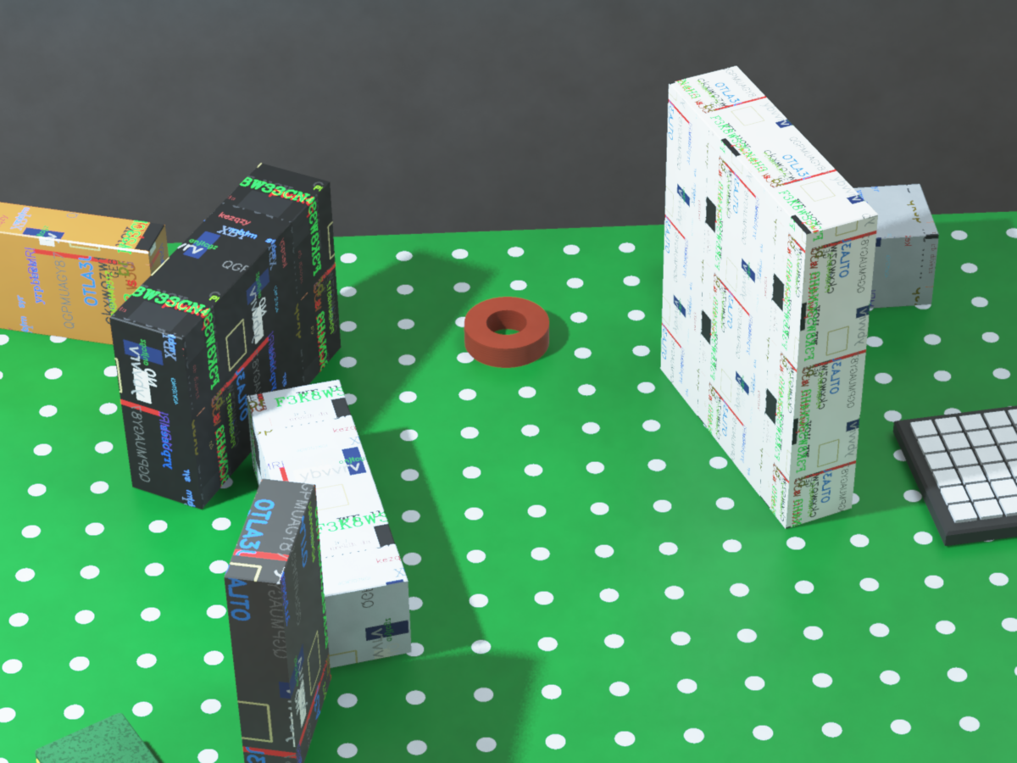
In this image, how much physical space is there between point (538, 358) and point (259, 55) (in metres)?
0.466

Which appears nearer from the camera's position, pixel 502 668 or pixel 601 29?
pixel 502 668

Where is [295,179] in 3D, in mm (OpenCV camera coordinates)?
(-160, -152, 1990)

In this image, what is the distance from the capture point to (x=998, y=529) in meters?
1.895

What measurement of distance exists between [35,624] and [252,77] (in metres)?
0.695

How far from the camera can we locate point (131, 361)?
1.878 m

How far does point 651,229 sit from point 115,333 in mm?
529

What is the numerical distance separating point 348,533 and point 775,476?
317 mm

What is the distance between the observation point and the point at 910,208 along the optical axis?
210.5 cm

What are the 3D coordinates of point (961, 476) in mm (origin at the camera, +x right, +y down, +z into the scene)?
(330, 69, 1933)

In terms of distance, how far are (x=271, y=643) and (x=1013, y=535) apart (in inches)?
22.40

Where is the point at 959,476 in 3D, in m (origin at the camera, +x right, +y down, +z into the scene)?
(0.330, 0.070, 1.936)

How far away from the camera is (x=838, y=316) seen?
5.934 feet

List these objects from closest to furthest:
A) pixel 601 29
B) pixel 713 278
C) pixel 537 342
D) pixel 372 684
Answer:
pixel 372 684
pixel 713 278
pixel 537 342
pixel 601 29

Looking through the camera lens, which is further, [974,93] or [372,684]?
[974,93]

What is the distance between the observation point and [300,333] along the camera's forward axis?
2.012m

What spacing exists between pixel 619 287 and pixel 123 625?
1.727 feet

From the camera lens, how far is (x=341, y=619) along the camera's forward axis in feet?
5.856

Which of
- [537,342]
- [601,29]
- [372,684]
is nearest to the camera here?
[372,684]

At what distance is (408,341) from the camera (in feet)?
6.867

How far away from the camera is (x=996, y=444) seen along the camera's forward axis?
1964mm

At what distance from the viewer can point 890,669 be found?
180.3 centimetres

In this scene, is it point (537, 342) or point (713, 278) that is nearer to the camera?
point (713, 278)
